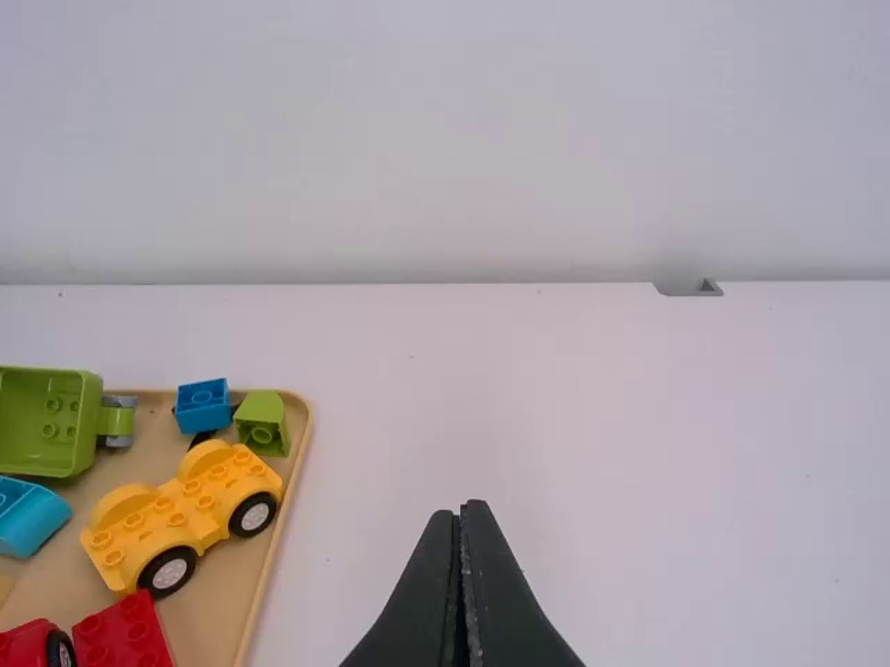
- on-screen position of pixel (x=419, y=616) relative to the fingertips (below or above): below
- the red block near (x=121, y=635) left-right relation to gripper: left
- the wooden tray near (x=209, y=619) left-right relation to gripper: left
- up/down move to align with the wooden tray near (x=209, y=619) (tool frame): 7 inches down
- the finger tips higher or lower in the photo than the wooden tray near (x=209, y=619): higher
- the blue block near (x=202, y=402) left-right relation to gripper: left
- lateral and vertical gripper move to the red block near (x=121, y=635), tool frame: 6 inches left / 6 inches down
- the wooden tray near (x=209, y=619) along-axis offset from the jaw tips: 4 inches
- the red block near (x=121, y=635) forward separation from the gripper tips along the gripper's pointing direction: 3 inches
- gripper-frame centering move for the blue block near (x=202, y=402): 7 inches left / 5 inches down
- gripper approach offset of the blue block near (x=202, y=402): 9 inches
